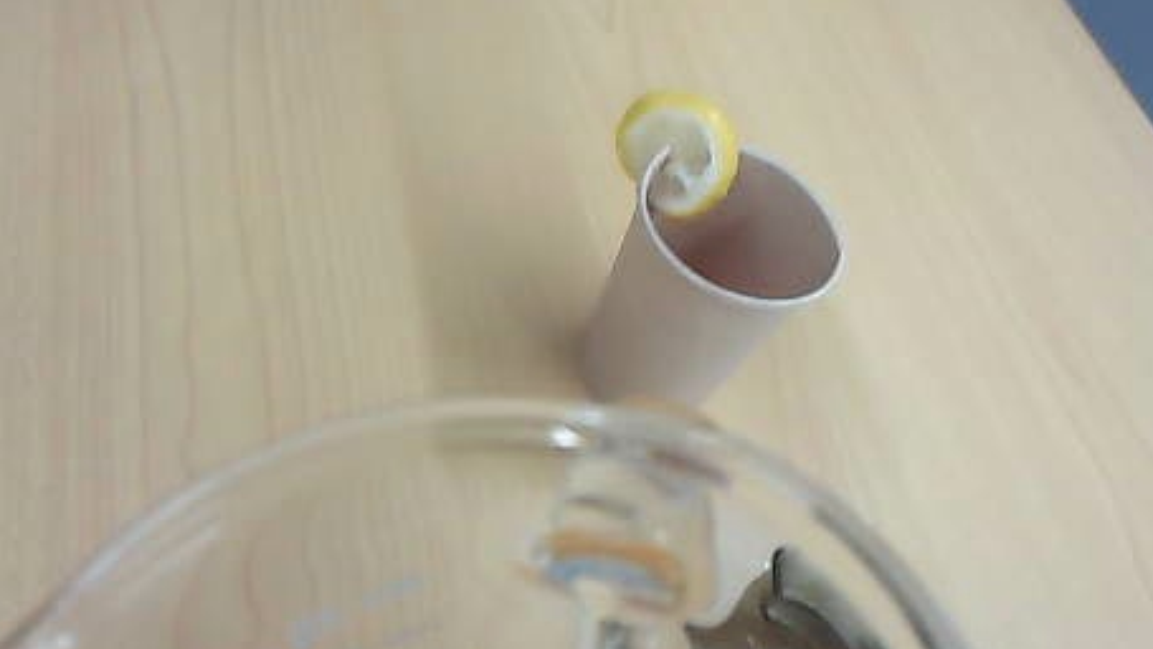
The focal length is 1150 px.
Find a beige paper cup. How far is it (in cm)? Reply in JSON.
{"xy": [700, 285], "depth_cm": 35.9}
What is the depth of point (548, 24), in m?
0.567
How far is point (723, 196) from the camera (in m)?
0.415
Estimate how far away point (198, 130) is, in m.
0.442
